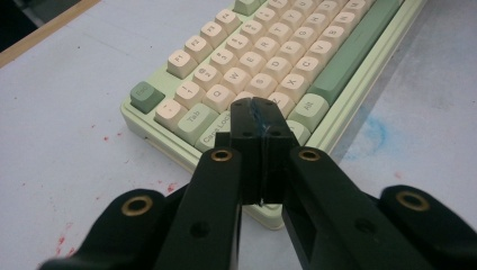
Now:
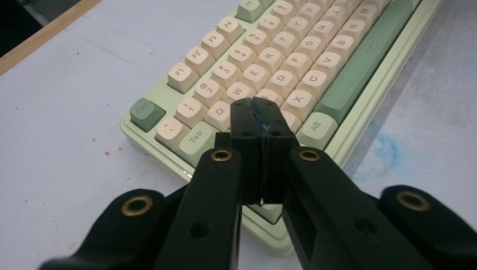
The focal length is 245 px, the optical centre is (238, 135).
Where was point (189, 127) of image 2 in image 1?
[187, 108]
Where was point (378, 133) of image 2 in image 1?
[368, 116]
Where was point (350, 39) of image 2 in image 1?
[341, 29]
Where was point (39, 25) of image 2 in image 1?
[35, 26]
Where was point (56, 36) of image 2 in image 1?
[57, 32]
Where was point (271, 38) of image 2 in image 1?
[267, 29]
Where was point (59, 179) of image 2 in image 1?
[57, 163]
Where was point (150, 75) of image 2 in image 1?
[149, 67]
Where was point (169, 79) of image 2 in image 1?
[168, 65]
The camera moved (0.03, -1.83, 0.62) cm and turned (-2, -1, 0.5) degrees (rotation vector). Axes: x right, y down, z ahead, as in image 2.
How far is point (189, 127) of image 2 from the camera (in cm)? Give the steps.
Same point in image 1: (187, 108)
Lens distortion: small
Without the rotation = (187, 108) rotated by (2, 1, -0.5) degrees = (191, 100)
Shift in y = 100 - 127 = -27 px
Pixels from centre = 100 - 135 = -35 px
Depth = (focal length * move down - pixels from centre * move ahead) / shift = (245 * (-1.83) - (-35) * 0.62) / (-27) = (-448.35 - (-21.7)) / (-27) = -426.65 / (-27) = 15.8 cm
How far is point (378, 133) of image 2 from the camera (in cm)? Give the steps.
Same point in image 1: (368, 116)
Lens distortion: small
Without the rotation = (368, 116) rotated by (2, 1, -0.5) degrees = (374, 106)
Shift in y = 106 - 133 = -27 px
Pixels from centre = 106 - 135 = -29 px
Depth = (focal length * move down - pixels from centre * move ahead) / shift = (245 * (-1.83) - (-29) * 0.62) / (-27) = (-448.35 - (-17.98)) / (-27) = -430.37 / (-27) = 15.9 cm
